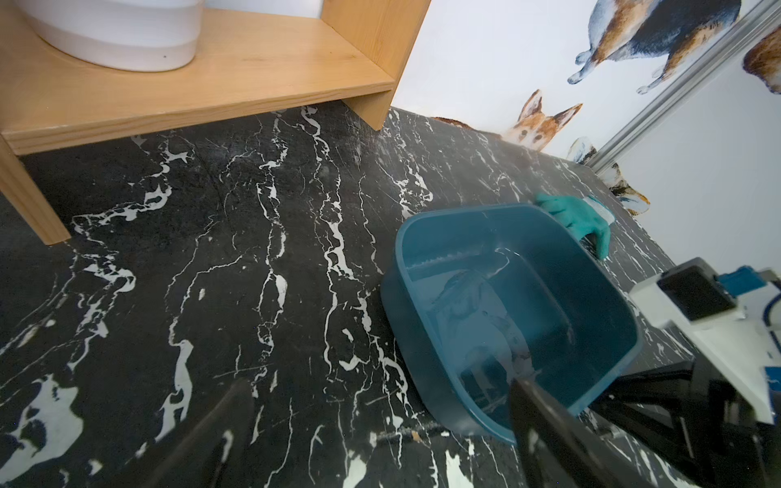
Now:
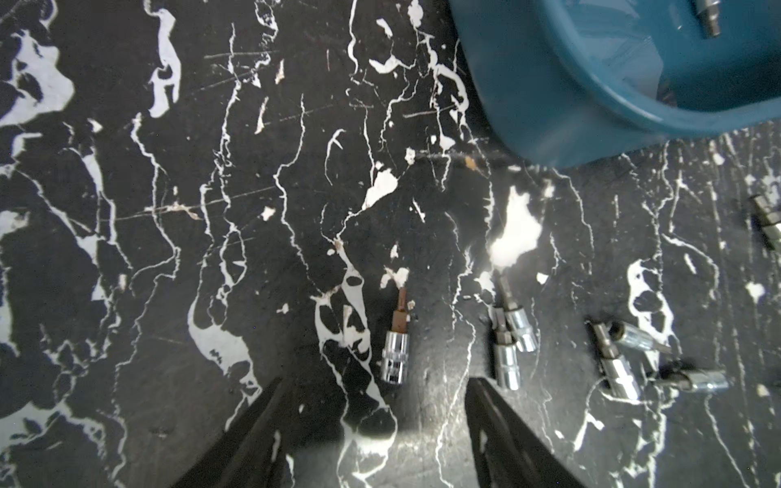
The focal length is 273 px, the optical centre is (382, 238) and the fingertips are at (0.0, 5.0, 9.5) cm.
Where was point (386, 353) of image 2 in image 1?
out of view
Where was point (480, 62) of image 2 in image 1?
[409, 356]
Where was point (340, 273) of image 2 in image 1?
out of view
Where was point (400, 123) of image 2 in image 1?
[363, 411]
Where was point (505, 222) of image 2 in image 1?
[448, 487]
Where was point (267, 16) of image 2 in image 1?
[266, 336]
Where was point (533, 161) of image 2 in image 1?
[455, 431]
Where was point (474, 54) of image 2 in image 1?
[405, 350]
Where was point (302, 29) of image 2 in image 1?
[291, 343]
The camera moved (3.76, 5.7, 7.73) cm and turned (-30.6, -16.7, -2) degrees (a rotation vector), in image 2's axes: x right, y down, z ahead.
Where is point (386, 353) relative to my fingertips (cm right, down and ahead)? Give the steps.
Match in image 1: out of view, so can't triangulate
Depth by eye ≈ 12.1 cm
Right of the camera ≈ 0.2 cm
Down from the camera ≈ 4.8 cm
From the fingertips = (right, down, depth) - fingertips = (0.2, 4.8, 12.1) - (0.0, 5.0, 9.5) = (0.2, -0.2, 2.6) cm
Between the fingers? no
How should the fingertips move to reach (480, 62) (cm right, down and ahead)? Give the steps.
Match in image 1: (409, 356)
Lens distortion: small, but non-square pixels can throw off triangulation
Depth by eye ≈ 12.8 cm
Right of the camera ≈ 4.6 cm
Down from the camera ≈ -7.7 cm
From the fingertips = (right, down, depth) - fingertips = (4.6, -7.7, 12.8) - (0.0, 5.0, 9.5) = (4.6, -12.7, 3.3) cm
Between the fingers? no
